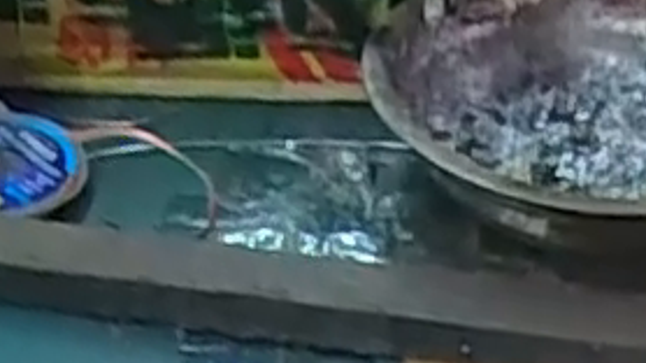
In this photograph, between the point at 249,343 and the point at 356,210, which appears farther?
the point at 356,210

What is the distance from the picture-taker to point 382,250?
0.390m

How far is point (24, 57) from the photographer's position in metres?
0.444

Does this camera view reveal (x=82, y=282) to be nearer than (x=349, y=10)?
Yes

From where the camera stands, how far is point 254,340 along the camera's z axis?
363 mm

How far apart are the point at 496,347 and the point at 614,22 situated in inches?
5.42

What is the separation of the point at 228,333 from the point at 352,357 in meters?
0.033

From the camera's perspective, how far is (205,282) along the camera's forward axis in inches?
14.11

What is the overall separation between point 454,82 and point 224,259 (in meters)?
0.104

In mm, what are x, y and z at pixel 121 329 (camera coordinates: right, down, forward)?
(-54, 39, 367)

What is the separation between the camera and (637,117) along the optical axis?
386 mm

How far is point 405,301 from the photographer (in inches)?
13.69

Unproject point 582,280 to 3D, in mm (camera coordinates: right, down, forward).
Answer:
(70, 27, 369)

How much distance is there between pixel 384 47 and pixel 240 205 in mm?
63

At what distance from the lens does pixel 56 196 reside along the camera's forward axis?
0.396 metres

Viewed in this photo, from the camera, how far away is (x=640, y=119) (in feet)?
1.265

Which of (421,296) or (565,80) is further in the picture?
(565,80)

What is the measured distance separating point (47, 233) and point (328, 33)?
110 millimetres

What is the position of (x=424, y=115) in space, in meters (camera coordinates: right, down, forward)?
(0.030, -0.020, 0.407)

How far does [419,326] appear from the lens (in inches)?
13.67

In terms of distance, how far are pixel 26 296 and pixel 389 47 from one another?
0.409 ft
